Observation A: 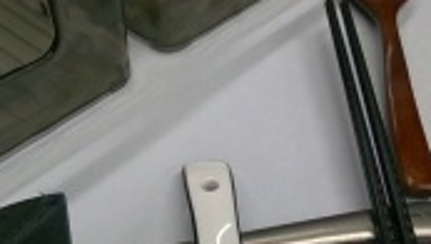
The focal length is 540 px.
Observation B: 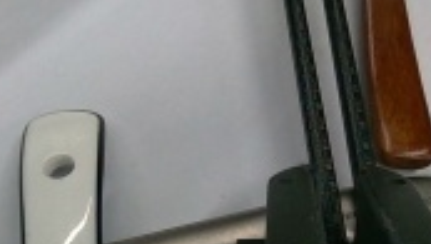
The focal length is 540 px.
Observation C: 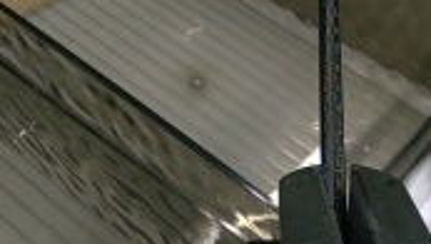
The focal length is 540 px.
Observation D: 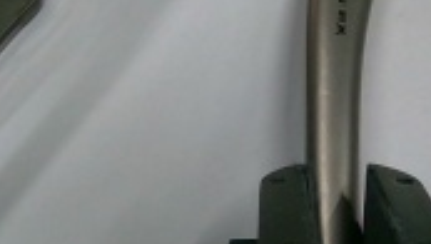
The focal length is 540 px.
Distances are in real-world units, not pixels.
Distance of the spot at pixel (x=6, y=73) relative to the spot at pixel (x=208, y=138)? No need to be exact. The distance from the spot at pixel (x=208, y=138) to the spot at pixel (x=6, y=73) is 2 inches.
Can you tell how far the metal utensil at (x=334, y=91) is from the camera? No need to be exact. Seen from the camera, the metal utensil at (x=334, y=91) lies at a depth of 4 inches.
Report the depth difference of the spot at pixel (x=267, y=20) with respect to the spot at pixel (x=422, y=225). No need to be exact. Relative to the spot at pixel (x=422, y=225), the spot at pixel (x=267, y=20) is further back by 3 inches.
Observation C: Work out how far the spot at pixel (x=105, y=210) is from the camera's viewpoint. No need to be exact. From where the picture was taken, the spot at pixel (x=105, y=210) is about 10 inches away.
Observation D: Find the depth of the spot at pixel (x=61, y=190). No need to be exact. Measured from the camera, the spot at pixel (x=61, y=190) is 5 inches away.
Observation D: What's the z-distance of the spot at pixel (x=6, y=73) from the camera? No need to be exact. Looking through the camera, the spot at pixel (x=6, y=73) is about 6 inches away.
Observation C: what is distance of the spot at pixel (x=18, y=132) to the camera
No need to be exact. The camera sees the spot at pixel (x=18, y=132) at a depth of 10 inches.
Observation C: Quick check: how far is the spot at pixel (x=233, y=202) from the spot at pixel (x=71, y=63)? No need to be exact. The actual distance between the spot at pixel (x=233, y=202) and the spot at pixel (x=71, y=63) is close to 3 inches.
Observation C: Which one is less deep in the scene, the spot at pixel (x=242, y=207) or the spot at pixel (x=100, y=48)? Of the spot at pixel (x=242, y=207) and the spot at pixel (x=100, y=48), nearest the camera position is the spot at pixel (x=242, y=207).
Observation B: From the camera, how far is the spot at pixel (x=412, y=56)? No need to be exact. By my estimate, the spot at pixel (x=412, y=56) is 6 inches from the camera.
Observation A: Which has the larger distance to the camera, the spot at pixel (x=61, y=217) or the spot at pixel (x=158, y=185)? Between the spot at pixel (x=61, y=217) and the spot at pixel (x=158, y=185), the one lying at greater depth is the spot at pixel (x=158, y=185).
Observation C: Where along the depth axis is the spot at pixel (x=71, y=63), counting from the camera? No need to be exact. The range from the camera to the spot at pixel (x=71, y=63) is 9 inches.
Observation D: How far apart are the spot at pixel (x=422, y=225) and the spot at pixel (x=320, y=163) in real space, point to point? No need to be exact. The straight-line distance between the spot at pixel (x=422, y=225) and the spot at pixel (x=320, y=163) is 1 inch.
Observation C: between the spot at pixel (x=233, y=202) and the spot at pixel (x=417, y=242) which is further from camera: Of the spot at pixel (x=233, y=202) and the spot at pixel (x=417, y=242), the one sitting further away is the spot at pixel (x=233, y=202).
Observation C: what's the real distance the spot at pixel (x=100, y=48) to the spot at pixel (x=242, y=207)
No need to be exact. The distance from the spot at pixel (x=100, y=48) to the spot at pixel (x=242, y=207) is 7 inches.
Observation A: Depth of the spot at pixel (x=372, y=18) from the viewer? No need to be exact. The depth of the spot at pixel (x=372, y=18) is 11 inches.
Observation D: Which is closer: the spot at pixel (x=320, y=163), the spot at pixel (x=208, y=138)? Of the spot at pixel (x=320, y=163) and the spot at pixel (x=208, y=138), the camera is closer to the spot at pixel (x=320, y=163).
